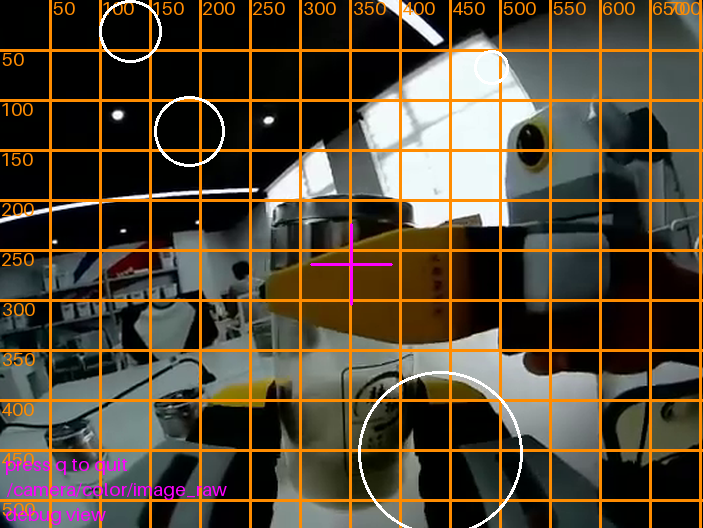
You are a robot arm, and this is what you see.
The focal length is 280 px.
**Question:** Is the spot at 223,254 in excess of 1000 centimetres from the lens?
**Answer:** No.

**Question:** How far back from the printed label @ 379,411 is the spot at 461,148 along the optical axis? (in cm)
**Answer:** Around 211 centimetres.

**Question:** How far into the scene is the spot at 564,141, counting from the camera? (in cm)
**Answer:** Around 9 centimetres.

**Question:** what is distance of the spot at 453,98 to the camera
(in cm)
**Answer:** Around 211 centimetres.

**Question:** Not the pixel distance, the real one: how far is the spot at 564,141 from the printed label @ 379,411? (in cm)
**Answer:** Around 14 centimetres.

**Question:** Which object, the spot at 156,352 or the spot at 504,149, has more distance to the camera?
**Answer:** The spot at 504,149.

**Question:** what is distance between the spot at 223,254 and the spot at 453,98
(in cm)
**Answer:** Around 474 centimetres.

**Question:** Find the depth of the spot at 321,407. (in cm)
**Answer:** Around 8 centimetres.

